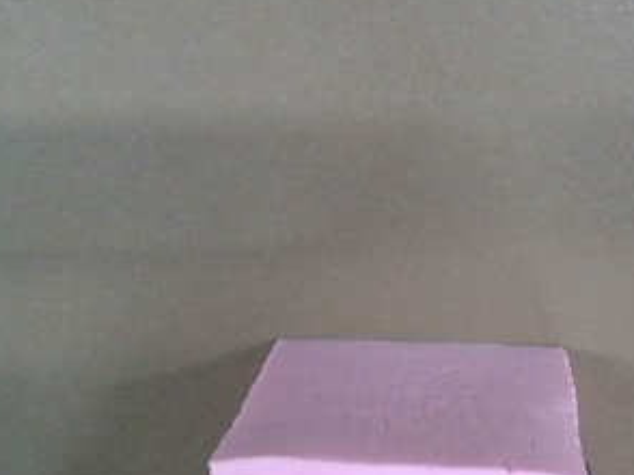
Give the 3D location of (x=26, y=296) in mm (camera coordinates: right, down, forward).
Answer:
(-60, 12, 190)

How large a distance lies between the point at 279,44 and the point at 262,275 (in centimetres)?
4.8

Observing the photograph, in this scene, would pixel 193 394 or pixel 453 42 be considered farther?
pixel 193 394

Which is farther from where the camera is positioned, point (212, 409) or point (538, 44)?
point (212, 409)

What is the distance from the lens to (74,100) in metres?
0.18

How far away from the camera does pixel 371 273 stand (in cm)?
17.8

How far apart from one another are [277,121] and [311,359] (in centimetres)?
4.9

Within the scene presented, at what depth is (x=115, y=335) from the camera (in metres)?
0.19

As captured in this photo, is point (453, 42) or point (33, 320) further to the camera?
point (33, 320)

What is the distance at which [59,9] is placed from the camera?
0.586 ft

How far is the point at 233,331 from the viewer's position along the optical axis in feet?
0.61

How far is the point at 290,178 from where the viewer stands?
0.18m

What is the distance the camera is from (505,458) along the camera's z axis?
12.5 cm

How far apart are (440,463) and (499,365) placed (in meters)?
0.04

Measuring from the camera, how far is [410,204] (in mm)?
174

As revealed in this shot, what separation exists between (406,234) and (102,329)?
0.223ft

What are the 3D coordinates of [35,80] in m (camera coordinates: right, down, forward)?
(-0.057, -0.032, 0.182)

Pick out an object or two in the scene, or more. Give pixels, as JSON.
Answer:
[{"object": "bare table", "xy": [462, 1]}]
